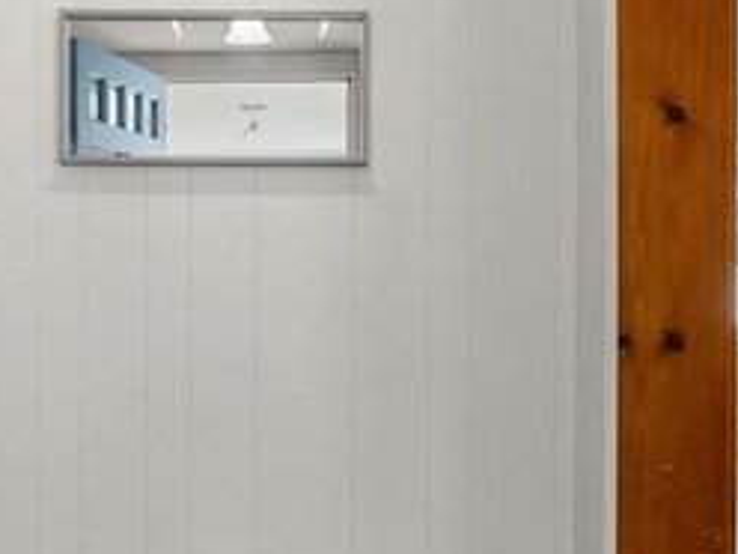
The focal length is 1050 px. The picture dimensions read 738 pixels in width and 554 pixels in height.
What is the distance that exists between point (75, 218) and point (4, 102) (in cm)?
34

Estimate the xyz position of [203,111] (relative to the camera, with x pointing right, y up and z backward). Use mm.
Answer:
(-415, 411, -2581)

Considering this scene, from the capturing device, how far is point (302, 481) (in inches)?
103

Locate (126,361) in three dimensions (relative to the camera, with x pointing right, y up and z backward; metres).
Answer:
(-0.61, -0.21, -2.58)

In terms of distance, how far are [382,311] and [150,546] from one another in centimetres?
83

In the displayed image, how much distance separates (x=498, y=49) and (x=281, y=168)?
0.62 metres

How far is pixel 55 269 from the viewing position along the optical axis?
2560 mm

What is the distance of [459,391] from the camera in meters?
2.66

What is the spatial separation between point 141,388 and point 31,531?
45 centimetres

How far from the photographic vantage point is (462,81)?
266 cm

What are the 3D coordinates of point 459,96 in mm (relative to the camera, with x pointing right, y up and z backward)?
(221, 451, -2662)

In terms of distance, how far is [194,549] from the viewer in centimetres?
259

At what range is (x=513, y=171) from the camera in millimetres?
2681

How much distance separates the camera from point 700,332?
2486 mm

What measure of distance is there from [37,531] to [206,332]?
2.14 ft

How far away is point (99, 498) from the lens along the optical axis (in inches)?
101

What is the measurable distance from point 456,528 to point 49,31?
1.61 meters

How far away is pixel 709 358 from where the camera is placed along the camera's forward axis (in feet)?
8.17
